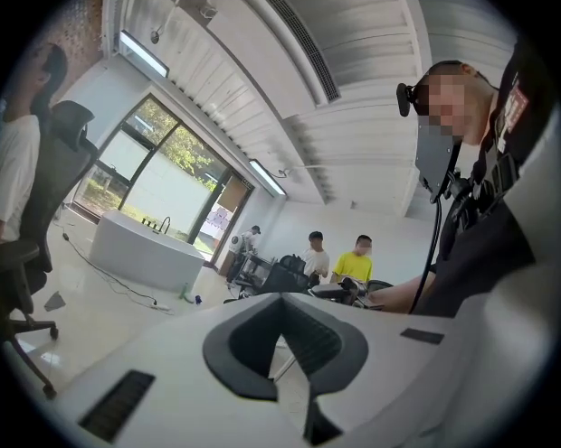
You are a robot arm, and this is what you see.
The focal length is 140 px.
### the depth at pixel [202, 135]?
Roughly 387.2 cm

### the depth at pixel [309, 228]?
Roughly 550.4 cm

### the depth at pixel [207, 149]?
Roughly 437.0 cm

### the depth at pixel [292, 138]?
Roughly 308.1 cm

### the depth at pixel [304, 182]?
Roughly 492.4 cm

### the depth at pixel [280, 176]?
Roughly 517.7 cm

